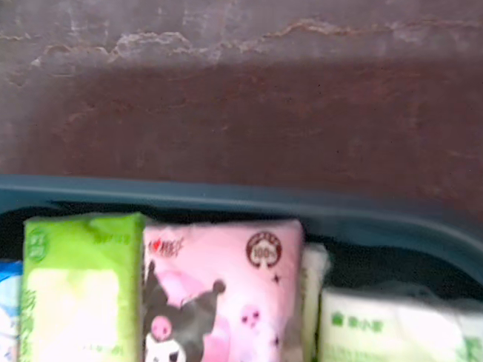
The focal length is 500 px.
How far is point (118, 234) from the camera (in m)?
0.17
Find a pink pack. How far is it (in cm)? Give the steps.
Location: (223, 270)
Edges: (144, 342), (283, 343)
Apparent span = √((283 - 144)² + (343 - 342)²) = 139 px
Actual span ≈ 4.6 cm
Depth = focal length · actual span / apparent span = 500 · 4.6 / 139 = 16.5 cm
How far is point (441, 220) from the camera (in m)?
0.13
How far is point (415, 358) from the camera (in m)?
0.16
